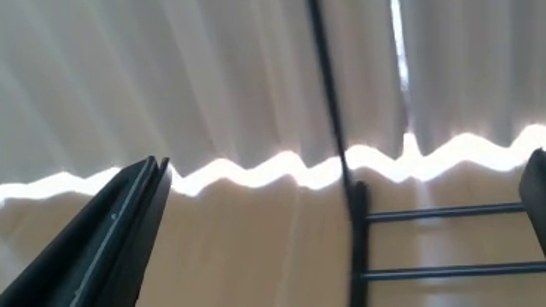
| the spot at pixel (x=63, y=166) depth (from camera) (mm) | 1531 |
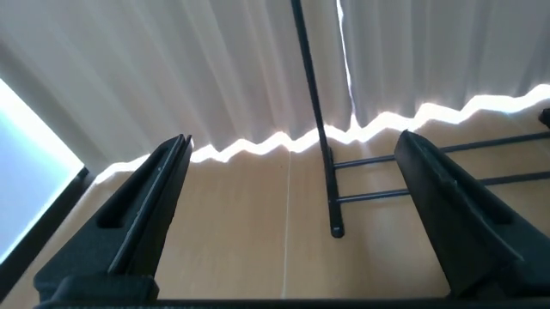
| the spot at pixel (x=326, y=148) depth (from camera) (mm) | 922 |
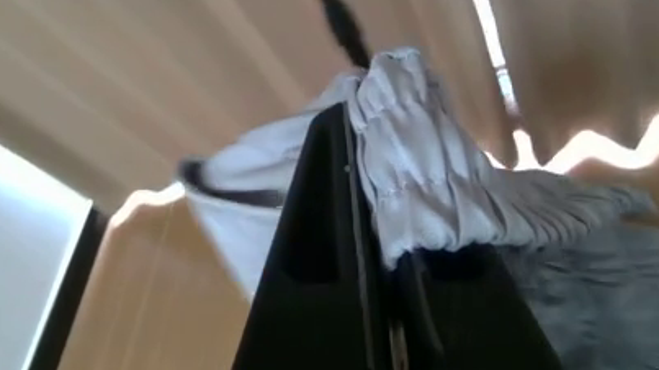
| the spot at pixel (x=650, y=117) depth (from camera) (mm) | 1147 |
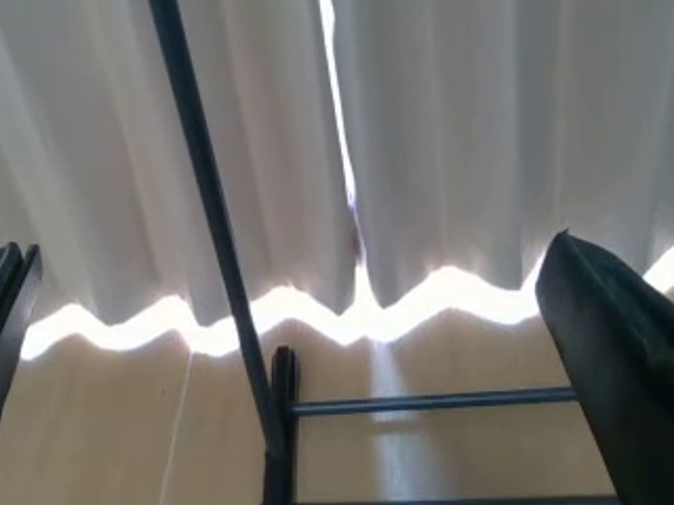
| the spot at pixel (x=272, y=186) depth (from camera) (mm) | 1047 |
